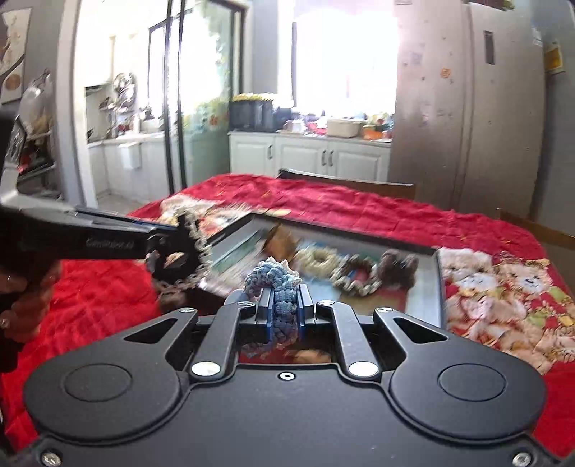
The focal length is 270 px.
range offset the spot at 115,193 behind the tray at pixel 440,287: 2.9 m
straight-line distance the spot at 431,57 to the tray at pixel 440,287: 1.3 m
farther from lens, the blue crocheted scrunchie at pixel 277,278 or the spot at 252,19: the spot at 252,19
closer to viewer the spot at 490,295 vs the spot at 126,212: the spot at 490,295
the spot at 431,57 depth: 1.0 m
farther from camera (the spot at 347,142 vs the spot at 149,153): the spot at 149,153
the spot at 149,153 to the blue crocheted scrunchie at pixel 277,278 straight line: 2.9 m
